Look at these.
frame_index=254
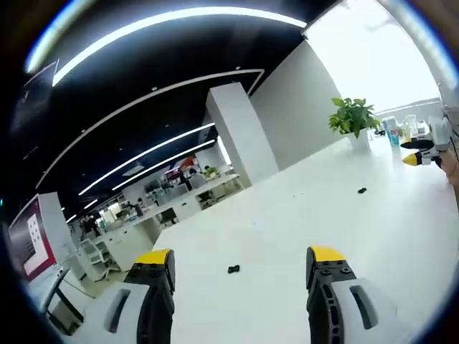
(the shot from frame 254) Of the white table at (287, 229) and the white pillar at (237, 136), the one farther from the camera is the white pillar.
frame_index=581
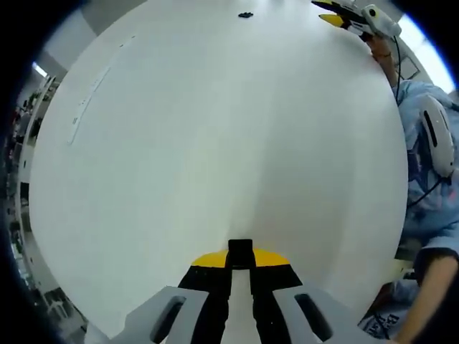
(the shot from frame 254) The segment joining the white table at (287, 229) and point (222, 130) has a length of 2.72 metres.
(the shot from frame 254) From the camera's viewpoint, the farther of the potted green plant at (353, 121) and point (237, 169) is point (237, 169).
